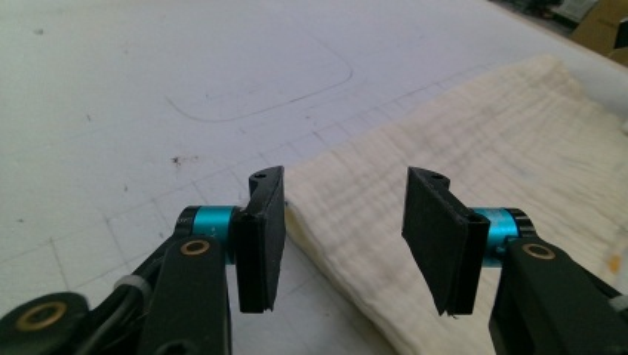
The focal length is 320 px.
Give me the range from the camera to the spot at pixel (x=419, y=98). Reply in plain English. It's 9.9 inches away.
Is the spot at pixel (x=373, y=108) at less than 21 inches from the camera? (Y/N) Y
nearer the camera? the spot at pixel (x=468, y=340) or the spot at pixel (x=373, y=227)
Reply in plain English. The nearer one is the spot at pixel (x=468, y=340).
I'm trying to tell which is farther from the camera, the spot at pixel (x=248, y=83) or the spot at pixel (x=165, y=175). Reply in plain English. The spot at pixel (x=248, y=83), by depth.
